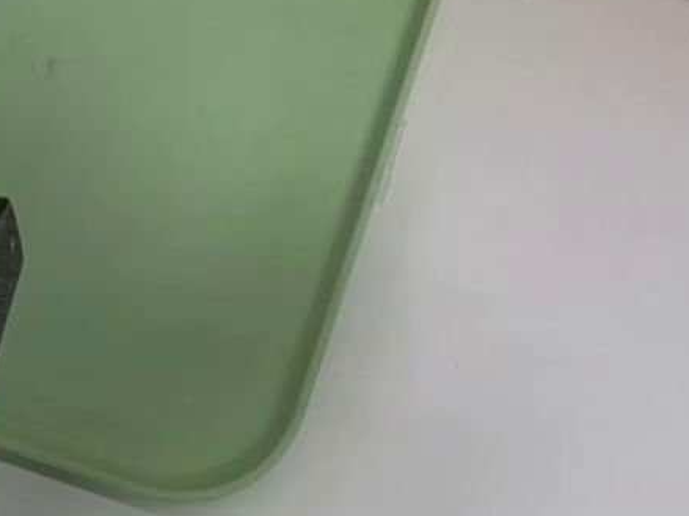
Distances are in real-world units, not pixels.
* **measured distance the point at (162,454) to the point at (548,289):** 12.9 cm
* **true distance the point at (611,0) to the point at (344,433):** 17.8 cm
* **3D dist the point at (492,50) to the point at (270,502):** 16.5 cm
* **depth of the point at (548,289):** 32.1 cm
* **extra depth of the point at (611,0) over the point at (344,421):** 5.8 cm
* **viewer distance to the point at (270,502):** 28.8 cm
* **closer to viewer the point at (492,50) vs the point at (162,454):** the point at (162,454)
